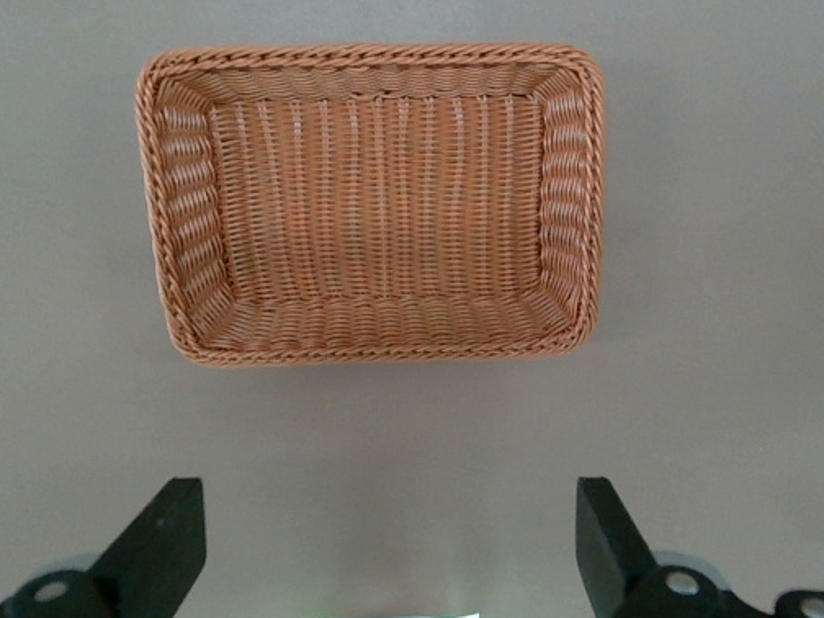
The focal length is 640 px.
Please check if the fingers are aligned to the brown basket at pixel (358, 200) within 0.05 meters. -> no
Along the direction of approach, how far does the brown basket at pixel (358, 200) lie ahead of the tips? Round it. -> around 38 centimeters
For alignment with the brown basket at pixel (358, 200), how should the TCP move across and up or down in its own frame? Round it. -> 5 centimeters to the left and 7 centimeters up
